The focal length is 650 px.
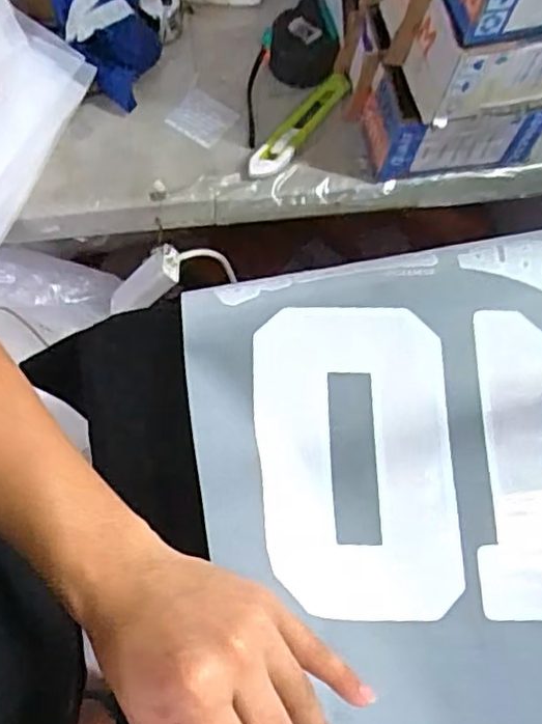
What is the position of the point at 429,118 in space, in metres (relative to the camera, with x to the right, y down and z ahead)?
(0.137, -0.206, 0.634)

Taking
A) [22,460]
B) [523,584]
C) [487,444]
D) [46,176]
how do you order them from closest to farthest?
[22,460], [523,584], [487,444], [46,176]

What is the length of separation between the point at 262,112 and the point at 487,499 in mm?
485

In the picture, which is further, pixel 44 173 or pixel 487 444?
pixel 44 173

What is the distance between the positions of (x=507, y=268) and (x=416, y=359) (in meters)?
0.11

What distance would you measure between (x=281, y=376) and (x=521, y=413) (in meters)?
0.17

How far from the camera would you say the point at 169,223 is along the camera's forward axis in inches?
27.98

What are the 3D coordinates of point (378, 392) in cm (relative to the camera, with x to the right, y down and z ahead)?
(7.3, 2.5, 45.9)

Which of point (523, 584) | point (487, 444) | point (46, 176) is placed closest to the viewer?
point (523, 584)

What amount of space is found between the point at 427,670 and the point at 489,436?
16.6 cm

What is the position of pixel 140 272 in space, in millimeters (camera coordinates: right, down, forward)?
(-151, -97, 762)

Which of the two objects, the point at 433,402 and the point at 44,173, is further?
the point at 44,173

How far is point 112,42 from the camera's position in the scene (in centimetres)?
69.5

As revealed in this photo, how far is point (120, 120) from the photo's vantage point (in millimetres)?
734

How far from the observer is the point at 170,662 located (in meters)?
0.25

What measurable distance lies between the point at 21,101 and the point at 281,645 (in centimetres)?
60.7

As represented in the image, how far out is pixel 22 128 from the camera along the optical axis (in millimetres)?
689

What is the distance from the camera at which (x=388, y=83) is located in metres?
0.68

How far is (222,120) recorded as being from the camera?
732mm

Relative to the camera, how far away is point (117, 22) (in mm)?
688

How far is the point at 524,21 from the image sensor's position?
0.56 meters

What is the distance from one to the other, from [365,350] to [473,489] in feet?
0.39

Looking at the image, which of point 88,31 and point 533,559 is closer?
point 533,559
